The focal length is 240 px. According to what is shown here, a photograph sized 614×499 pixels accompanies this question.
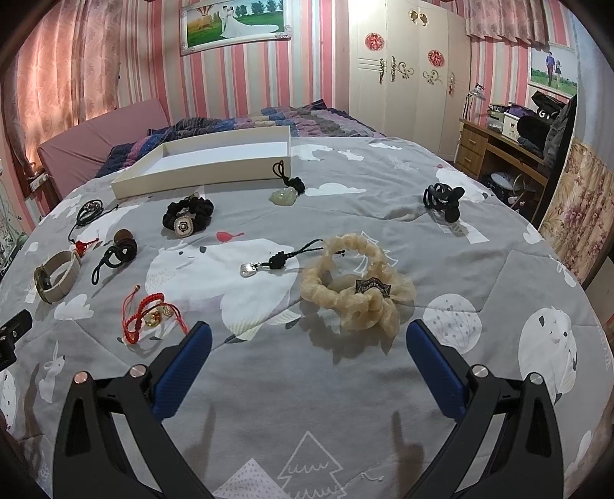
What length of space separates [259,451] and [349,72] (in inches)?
103.16

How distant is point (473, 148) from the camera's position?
1683 mm

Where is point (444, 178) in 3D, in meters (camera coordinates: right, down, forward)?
(0.242, -0.131, 0.354)

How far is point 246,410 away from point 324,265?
116 millimetres

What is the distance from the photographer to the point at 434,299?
6.70 inches

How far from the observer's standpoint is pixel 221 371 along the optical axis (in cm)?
12.9

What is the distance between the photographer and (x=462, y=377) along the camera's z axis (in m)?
0.061

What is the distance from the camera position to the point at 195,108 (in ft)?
7.646

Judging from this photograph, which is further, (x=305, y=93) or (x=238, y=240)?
(x=305, y=93)

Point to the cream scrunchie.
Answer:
(357,288)

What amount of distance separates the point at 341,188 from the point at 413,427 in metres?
0.284

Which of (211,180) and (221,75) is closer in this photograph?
(211,180)

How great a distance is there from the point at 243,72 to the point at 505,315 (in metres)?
3.121

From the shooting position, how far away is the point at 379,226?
0.804 feet

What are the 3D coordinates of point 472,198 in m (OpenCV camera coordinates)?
(0.264, -0.086, 0.305)

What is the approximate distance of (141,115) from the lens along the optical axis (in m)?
1.771

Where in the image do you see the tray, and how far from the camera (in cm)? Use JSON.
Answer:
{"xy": [200, 173], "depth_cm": 31.5}

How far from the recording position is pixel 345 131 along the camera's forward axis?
1.396 m
